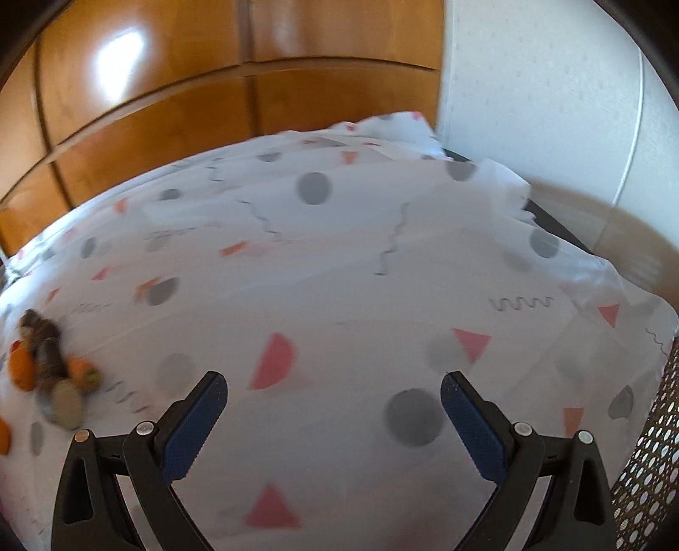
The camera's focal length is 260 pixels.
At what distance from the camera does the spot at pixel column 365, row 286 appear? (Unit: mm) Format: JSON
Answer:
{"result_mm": 177}
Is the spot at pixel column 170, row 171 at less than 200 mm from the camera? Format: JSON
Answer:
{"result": false}
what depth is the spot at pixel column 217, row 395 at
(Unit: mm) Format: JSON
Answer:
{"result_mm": 99}
